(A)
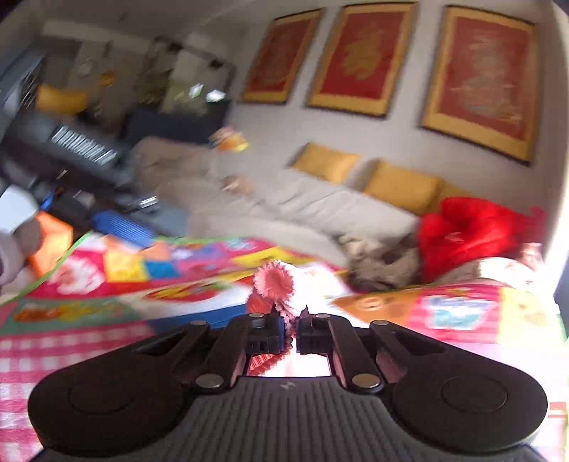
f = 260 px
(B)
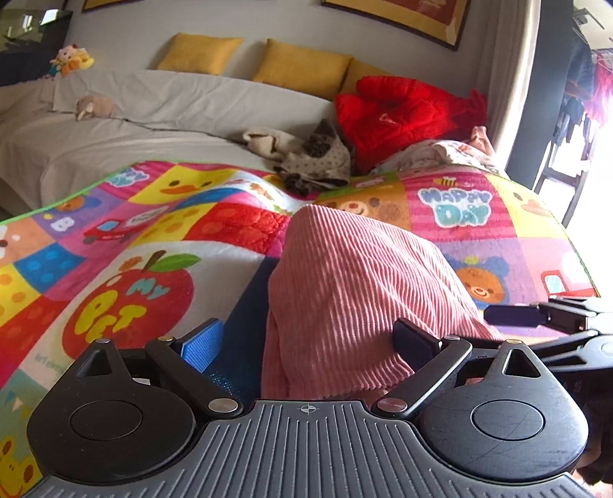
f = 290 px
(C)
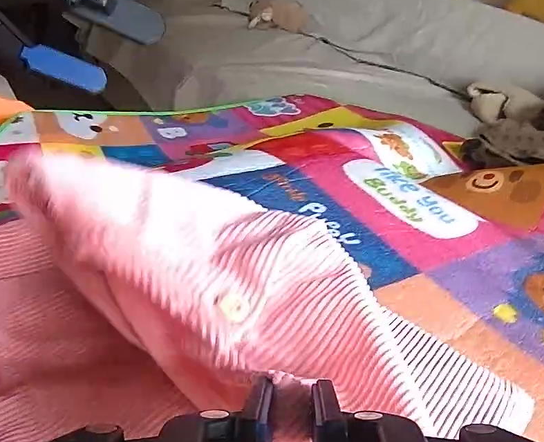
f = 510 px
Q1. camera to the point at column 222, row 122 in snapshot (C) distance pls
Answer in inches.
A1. ~37.1 inches.

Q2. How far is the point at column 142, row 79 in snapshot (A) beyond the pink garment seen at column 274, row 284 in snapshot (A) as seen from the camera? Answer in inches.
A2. ~73.0 inches.

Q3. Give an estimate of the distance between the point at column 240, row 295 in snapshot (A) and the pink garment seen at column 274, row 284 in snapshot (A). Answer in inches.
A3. ~10.7 inches.

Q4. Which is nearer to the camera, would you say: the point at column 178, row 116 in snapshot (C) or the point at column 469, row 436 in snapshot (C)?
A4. The point at column 469, row 436 in snapshot (C).

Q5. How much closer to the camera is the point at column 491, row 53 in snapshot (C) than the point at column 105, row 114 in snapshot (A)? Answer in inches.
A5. 61.8 inches.

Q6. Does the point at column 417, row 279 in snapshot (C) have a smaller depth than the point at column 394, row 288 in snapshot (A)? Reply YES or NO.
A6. YES.

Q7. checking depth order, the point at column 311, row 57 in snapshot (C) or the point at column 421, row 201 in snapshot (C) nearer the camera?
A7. The point at column 421, row 201 in snapshot (C).

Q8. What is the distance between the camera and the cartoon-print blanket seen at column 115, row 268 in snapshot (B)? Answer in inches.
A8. ~10.0 inches.

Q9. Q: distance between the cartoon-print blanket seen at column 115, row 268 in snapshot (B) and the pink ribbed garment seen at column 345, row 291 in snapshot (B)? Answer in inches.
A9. ~9.6 inches.

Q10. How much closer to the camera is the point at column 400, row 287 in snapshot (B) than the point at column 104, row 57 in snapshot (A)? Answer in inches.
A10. 93.0 inches.

